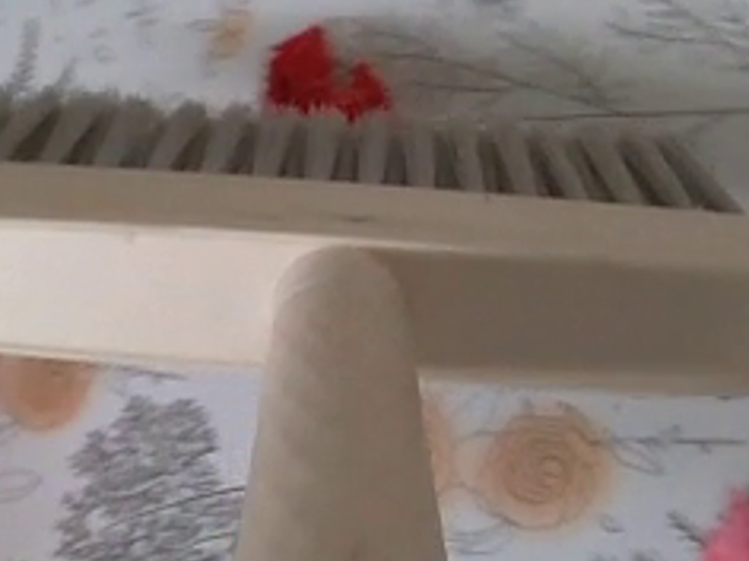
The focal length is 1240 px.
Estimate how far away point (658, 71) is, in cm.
30.4
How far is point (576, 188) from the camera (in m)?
0.23
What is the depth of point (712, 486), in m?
0.26
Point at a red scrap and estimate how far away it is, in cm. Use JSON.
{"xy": [303, 74], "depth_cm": 32.9}
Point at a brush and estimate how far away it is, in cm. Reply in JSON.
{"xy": [366, 255], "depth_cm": 18.6}
